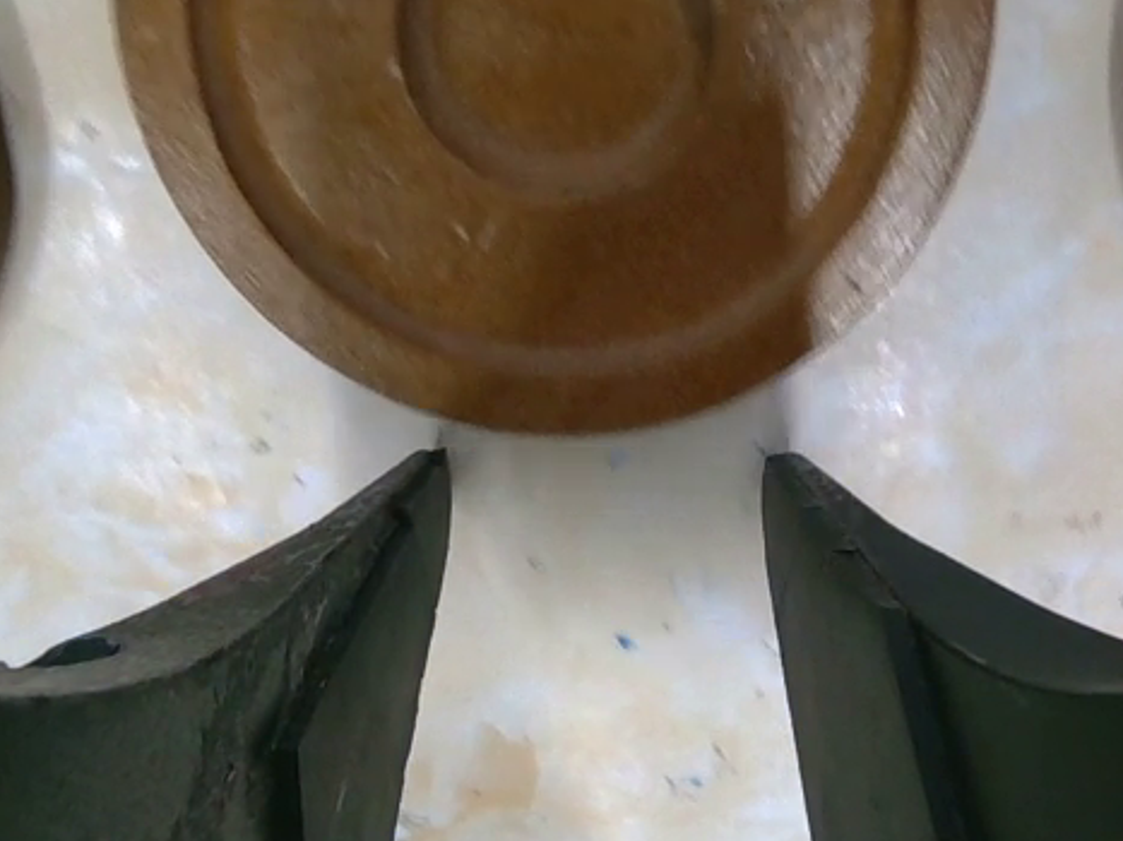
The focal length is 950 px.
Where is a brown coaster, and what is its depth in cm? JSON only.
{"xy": [559, 78], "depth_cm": 12.2}
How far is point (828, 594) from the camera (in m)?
0.102
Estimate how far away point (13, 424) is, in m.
0.147
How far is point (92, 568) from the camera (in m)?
0.157
